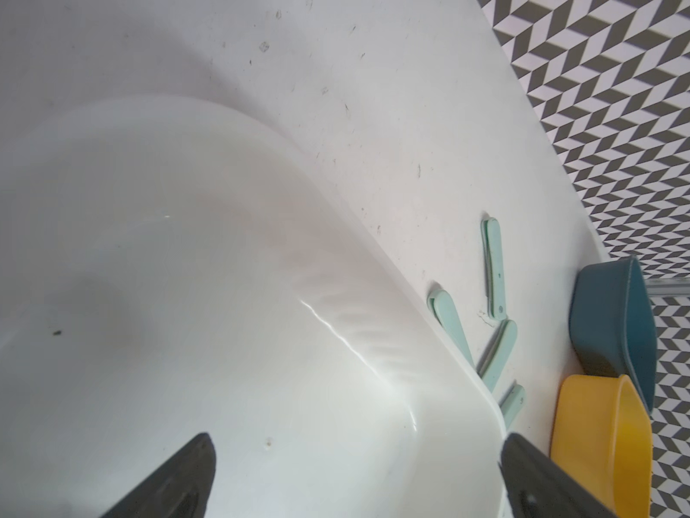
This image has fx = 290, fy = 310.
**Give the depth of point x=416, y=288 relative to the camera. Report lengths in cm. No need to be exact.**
About 23 cm.

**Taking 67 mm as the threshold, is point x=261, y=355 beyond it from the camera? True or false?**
True.

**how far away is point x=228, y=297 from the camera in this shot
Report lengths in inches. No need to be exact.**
About 6 in.

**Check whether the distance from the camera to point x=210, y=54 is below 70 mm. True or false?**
False.

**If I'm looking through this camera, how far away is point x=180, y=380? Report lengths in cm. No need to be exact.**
About 13 cm.

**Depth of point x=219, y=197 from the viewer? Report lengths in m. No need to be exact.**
About 0.15 m.

